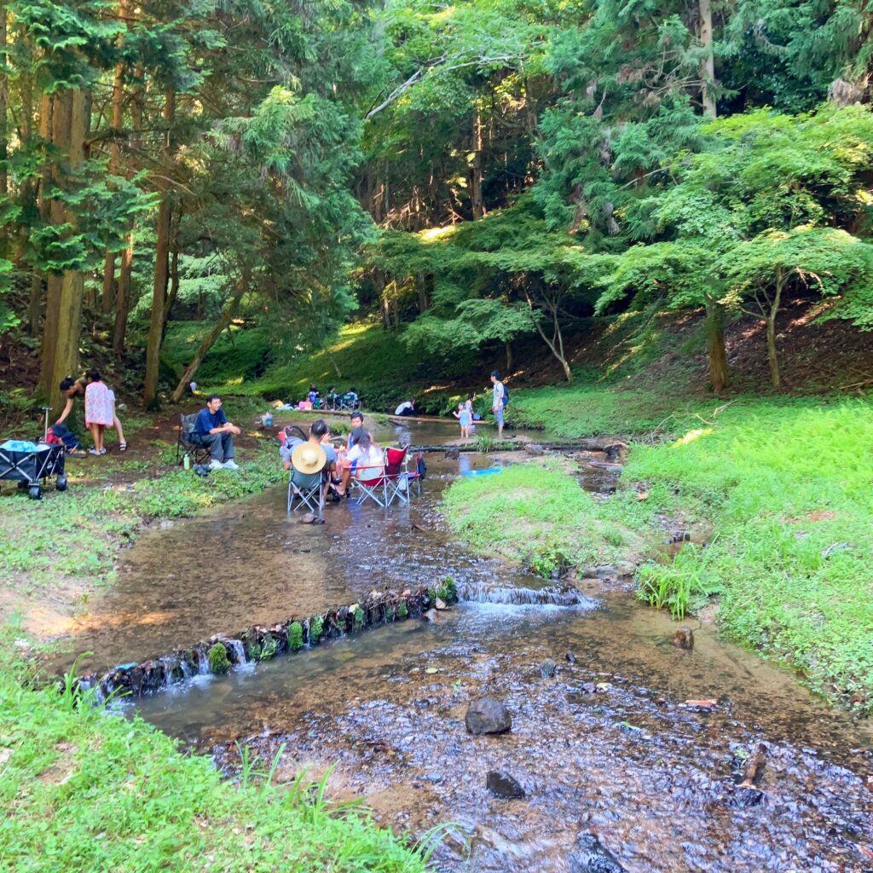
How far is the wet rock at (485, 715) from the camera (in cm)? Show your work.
Opposite edges: (464, 716), (512, 716)
Actual size: about 29.2 cm
Apparent size = 512 - 464 = 48 px
Focal length: about 650 px
Depth = focal length * actual size / apparent size = 650 * 29.2 / 48 = 395.4 cm
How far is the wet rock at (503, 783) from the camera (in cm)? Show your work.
Opposite edges: (485, 781), (524, 791)
Actual size: about 21.3 cm
Apparent size = sqrt((524 - 485)^2 + (791 - 781)^2) = 40 px
Depth = focal length * actual size / apparent size = 650 * 21.3 / 40 = 346.1 cm
